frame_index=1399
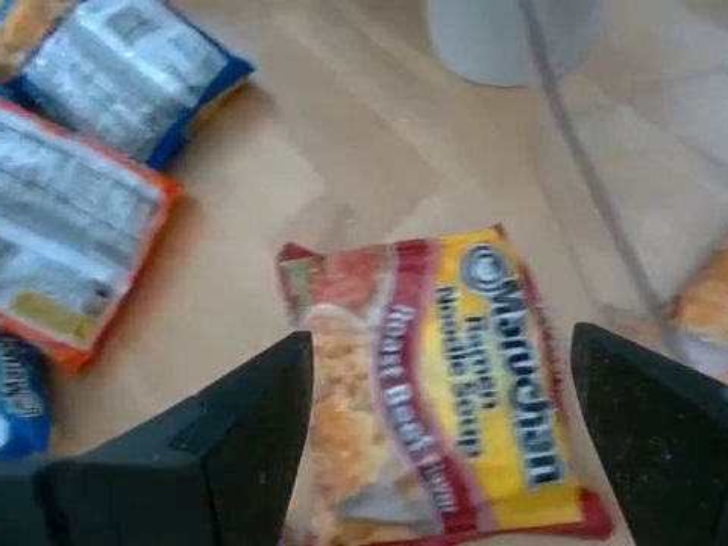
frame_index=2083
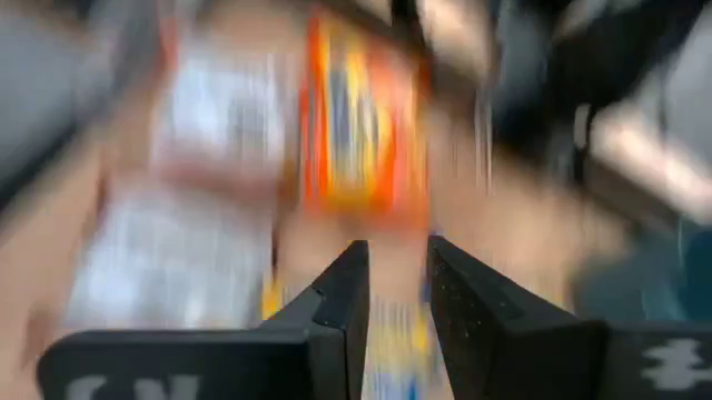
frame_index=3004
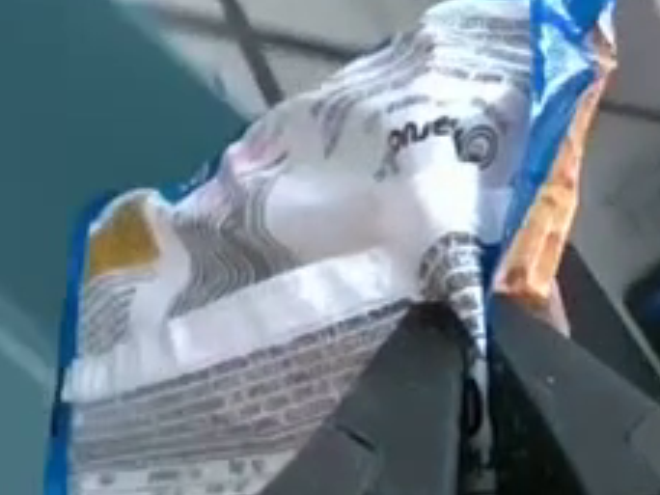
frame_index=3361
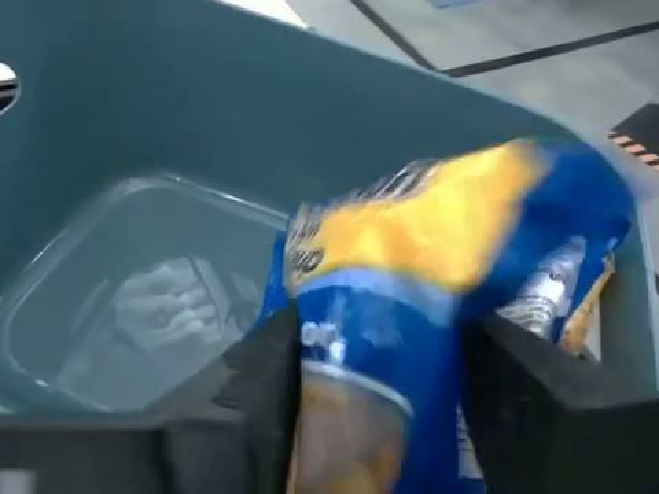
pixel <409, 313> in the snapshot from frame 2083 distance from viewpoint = 30.9cm.
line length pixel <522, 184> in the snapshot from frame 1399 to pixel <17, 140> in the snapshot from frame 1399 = 25.7cm.
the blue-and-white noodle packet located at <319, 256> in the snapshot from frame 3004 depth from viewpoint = 11.6cm.
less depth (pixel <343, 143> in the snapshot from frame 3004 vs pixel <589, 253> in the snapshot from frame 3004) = Pixel <343, 143> in the snapshot from frame 3004.
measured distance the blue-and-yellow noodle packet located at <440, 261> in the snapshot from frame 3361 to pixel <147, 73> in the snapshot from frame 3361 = 21.6cm.
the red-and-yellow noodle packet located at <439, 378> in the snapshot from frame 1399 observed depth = 18.6cm.
